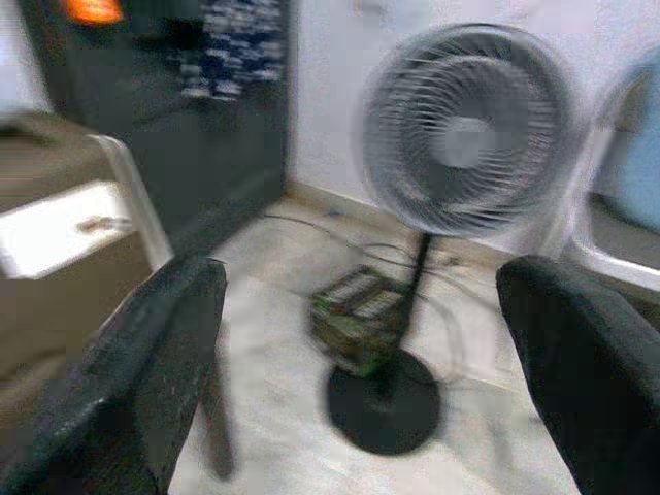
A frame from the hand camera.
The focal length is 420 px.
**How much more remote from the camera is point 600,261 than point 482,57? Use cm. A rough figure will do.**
Point 600,261 is farther from the camera than point 482,57 by 36cm.

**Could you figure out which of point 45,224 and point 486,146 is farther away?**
Given point 45,224 and point 486,146, the farther one from the lens is point 486,146.

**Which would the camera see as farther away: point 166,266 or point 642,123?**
Of point 166,266 and point 642,123, the camera is farther from point 642,123.

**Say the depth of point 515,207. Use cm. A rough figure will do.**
Measured from the camera, point 515,207 is 52cm away.

